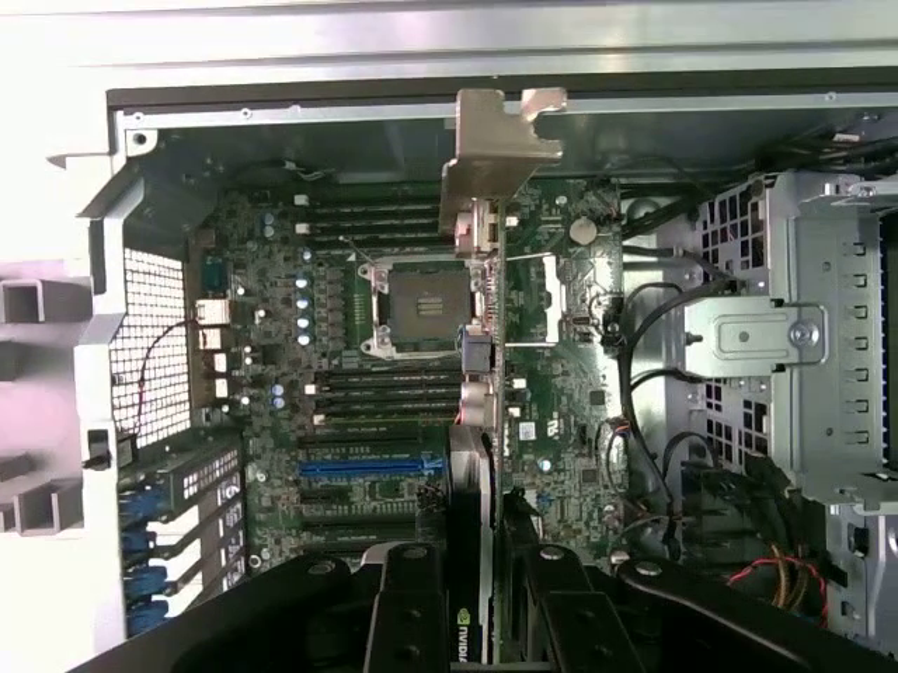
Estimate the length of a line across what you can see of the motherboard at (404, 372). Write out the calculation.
Physical size ≈ 29.4 cm
Opposite edges: (205, 378), (611, 366)
Size in pixels = √((611 − 205)² + (378 − 366)²) = 406 px
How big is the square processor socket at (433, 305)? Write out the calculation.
Physical size ≈ 5.9 cm
Opposite edges: (389, 307), (470, 305)
Size in pixels = √((470 − 389)² + (307 − 305)²) = 81 px
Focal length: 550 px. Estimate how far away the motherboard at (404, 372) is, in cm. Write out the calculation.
Distance = focal length × physical size ÷ size in pixels = 550 × 29.4 ÷ 406 = 39.8 cm
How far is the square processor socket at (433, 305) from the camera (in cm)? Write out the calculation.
Distance = focal length × physical size ÷ size in pixels = 550 × 5.9 ÷ 81 = 40.1 cm
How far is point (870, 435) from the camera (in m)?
0.330
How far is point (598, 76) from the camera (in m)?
0.253
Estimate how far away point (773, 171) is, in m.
0.341
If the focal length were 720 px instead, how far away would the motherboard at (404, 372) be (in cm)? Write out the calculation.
Distance = focal length × physical size ÷ size in pixels = 720 × 29.4 ÷ 406 = 52.1 cm
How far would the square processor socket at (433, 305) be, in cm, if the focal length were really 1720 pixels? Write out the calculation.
Distance = focal length × physical size ÷ size in pixels = 1720 × 5.9 ÷ 81 = 125.3 cm
